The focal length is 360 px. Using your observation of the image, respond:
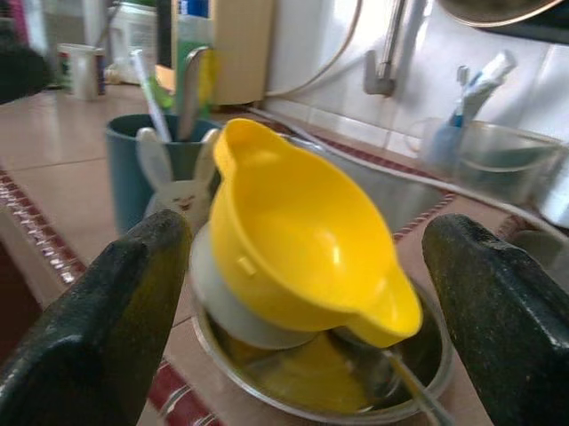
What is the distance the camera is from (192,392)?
6.98 inches

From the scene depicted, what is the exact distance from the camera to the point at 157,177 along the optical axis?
0.222 metres

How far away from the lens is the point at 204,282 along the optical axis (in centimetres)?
19.7

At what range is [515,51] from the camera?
1.667 feet

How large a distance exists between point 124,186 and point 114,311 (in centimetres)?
19.7

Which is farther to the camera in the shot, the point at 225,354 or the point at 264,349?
the point at 264,349

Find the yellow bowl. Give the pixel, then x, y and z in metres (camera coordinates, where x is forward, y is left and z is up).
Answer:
(302,240), at (0.229, -0.011, -0.021)

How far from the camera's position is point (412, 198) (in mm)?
545

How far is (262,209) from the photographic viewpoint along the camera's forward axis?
0.225 metres

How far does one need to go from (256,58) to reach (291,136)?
19.2 cm

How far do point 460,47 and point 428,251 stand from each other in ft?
1.876

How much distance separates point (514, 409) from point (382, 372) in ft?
0.453

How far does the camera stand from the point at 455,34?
0.552 metres

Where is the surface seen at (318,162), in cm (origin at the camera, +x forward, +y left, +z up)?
(23.0, -2.2, 2.9)

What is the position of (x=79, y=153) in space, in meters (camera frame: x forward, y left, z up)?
(0.440, 0.252, 0.066)

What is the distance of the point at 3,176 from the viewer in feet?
1.189

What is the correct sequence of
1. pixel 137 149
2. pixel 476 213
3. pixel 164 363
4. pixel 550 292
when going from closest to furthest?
pixel 550 292 → pixel 164 363 → pixel 137 149 → pixel 476 213

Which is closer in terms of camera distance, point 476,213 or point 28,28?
point 476,213
